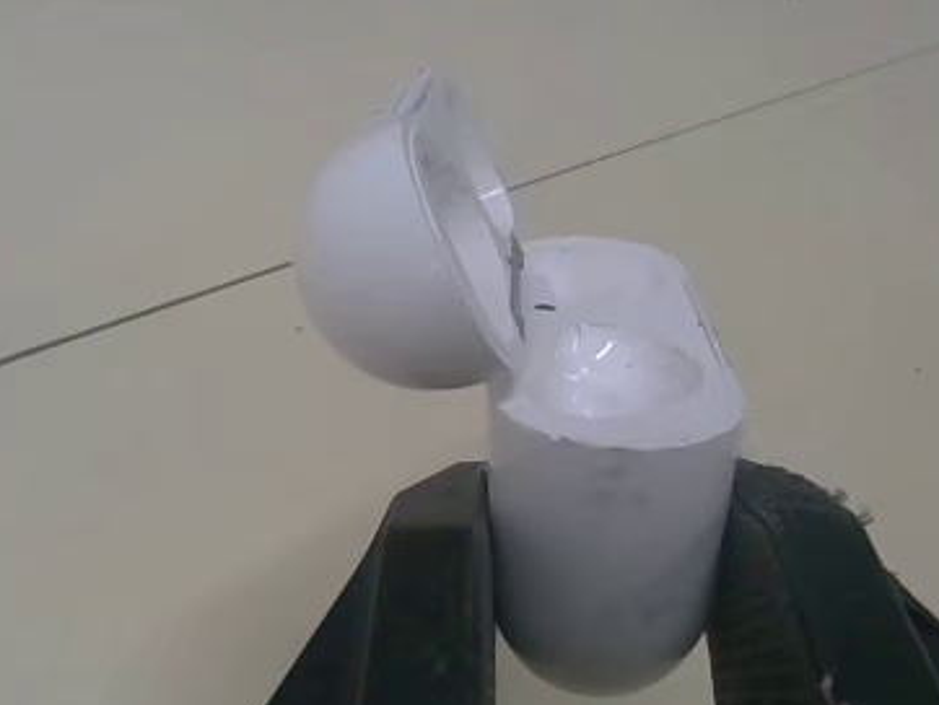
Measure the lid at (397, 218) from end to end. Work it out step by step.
Real span ≈ 2.1 cm
Opposite edges: (377, 124), (435, 387)
Span in pixels = √((435 - 377)² + (387 - 124)²) = 269 px
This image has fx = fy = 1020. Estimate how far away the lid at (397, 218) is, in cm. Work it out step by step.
Depth = focal length · real span / span in pixels = 1020 · 2.1 / 269 = 8.0 cm
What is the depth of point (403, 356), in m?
0.079
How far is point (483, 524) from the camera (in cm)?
8.1
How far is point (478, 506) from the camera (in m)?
0.081
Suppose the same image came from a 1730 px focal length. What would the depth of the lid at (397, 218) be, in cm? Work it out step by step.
Depth = focal length · real span / span in pixels = 1730 · 2.1 / 269 = 13.5 cm
